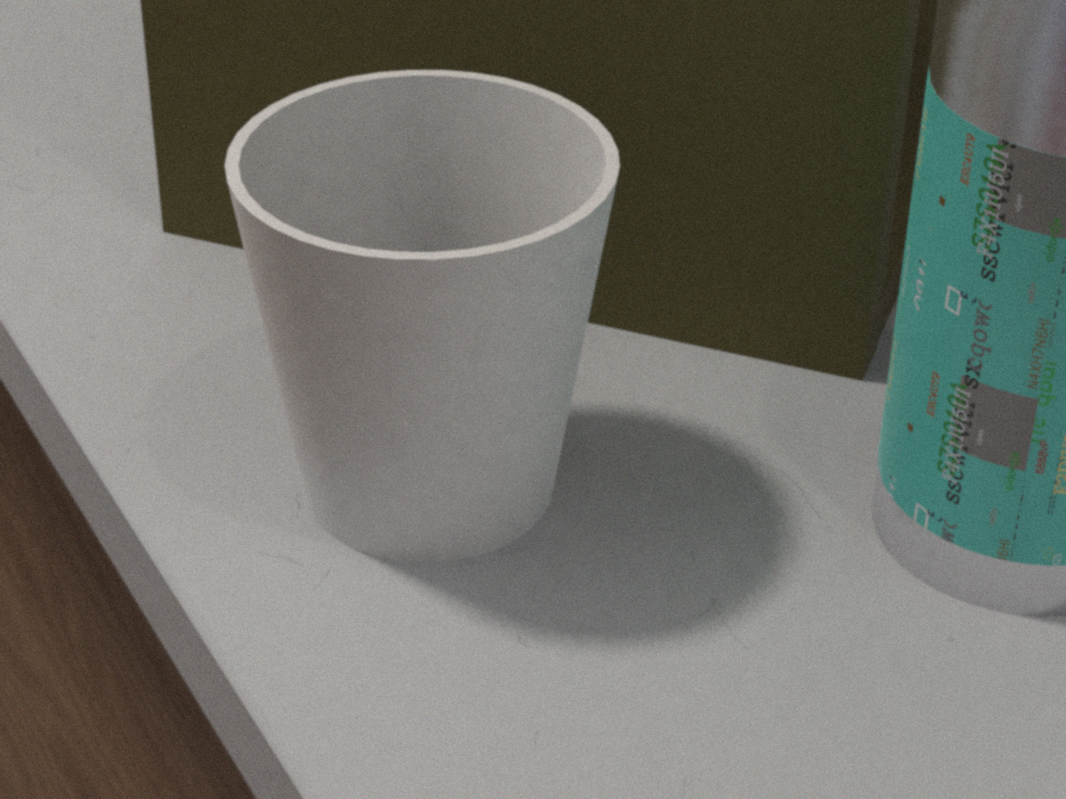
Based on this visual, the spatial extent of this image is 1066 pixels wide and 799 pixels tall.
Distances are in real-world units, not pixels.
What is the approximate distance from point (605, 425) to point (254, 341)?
0.10 metres

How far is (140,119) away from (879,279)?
0.26 meters

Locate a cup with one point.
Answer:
(425, 339)

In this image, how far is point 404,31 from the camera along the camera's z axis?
56.1 centimetres

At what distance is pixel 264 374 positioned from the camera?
56.8 centimetres

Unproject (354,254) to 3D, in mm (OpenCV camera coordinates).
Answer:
(-37, -30, 443)

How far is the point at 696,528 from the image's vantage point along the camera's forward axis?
51.6cm

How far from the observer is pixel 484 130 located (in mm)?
514

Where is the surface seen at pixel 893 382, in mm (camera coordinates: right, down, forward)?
(83, -4, 494)

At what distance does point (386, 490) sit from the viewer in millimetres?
489

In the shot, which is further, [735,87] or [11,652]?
[11,652]

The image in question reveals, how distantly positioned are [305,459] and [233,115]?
135 mm

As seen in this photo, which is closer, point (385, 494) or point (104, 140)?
point (385, 494)

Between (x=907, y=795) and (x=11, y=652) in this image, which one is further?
(x=11, y=652)

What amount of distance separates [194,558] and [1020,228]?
204mm

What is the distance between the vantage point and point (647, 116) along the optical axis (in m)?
0.55

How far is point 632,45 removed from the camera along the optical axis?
1.769ft

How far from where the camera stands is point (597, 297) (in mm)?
585
